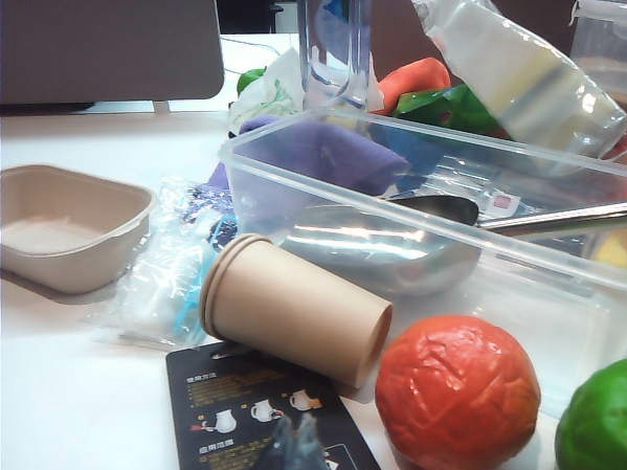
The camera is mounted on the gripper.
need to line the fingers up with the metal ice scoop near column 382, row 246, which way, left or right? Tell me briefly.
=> Right, that's it.
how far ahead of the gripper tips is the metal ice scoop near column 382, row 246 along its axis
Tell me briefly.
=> About 0.184m.
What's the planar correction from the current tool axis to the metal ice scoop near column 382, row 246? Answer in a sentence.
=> It's 0.030m right and 0.054m down.
